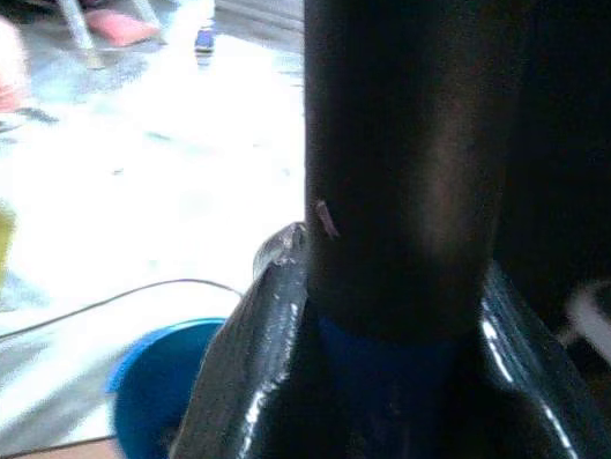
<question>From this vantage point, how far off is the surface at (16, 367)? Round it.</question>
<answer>95 centimeters</answer>
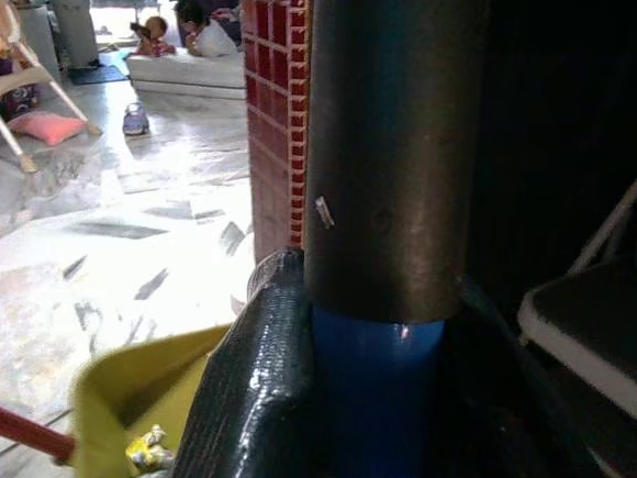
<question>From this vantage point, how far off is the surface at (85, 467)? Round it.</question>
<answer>48 centimeters</answer>
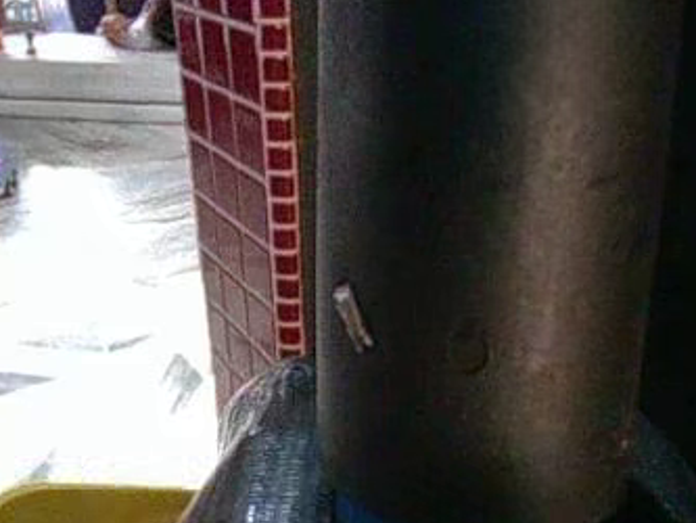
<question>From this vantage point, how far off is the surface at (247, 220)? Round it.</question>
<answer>62 centimeters</answer>
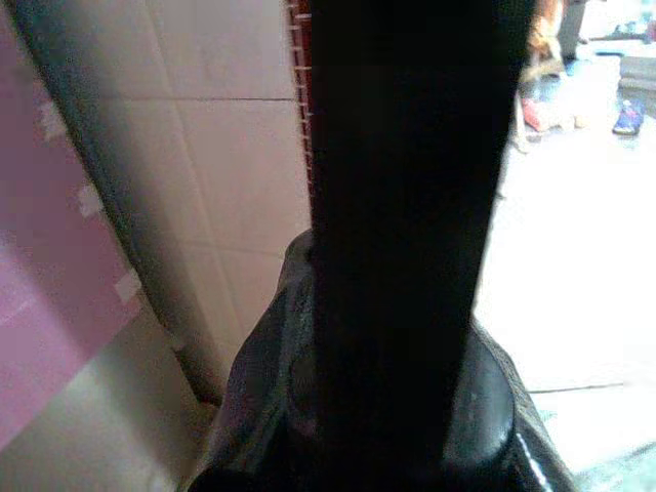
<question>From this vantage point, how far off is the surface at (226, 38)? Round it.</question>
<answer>46 centimeters</answer>
